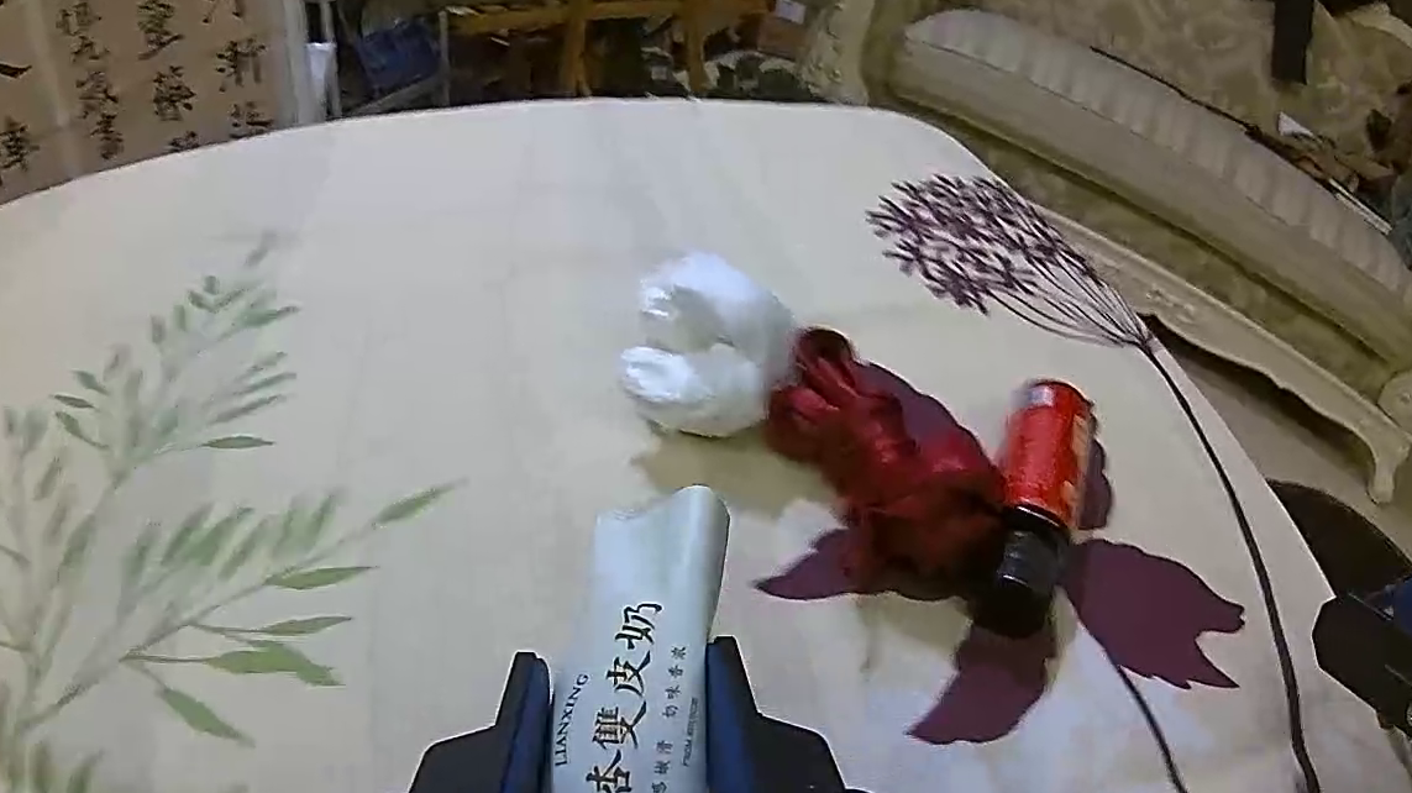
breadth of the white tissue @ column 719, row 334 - 1.4 inches
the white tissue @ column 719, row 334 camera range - 6.7 inches
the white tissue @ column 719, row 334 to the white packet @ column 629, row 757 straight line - 3.9 inches
